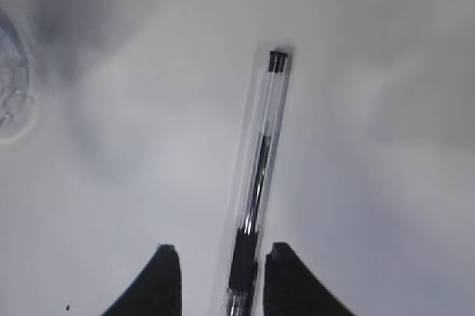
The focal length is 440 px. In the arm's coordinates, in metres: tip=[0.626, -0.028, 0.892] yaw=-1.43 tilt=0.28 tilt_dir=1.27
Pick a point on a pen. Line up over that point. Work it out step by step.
Pen: at (254, 209)
Where the gripper would land: (264, 161)
Error right in the image ≈ -0.003 m
Error up in the image ≈ -0.024 m
Image right, in the arm's axes = (cos(yaw), sin(yaw)) = (cos(-1.43), sin(-1.43)) = (0.140, -0.990)
Image up, in the arm's axes = (-sin(yaw), cos(yaw)) = (0.990, 0.140)
Move = error right × image right + error up × image up = -0.003 × (0.140, -0.990) + (-0.024) × (0.990, 0.140) = (-0.024, 0.000) m
New position = tip + move = (0.626, -0.028) + (-0.024, 0.000) = (0.602, -0.028) m
Distance to move = √((-0.024)² + 0.000²) = 0.024 m
Already lined up (within 0.02 m)? 0.024 ≥ 0.02, so no
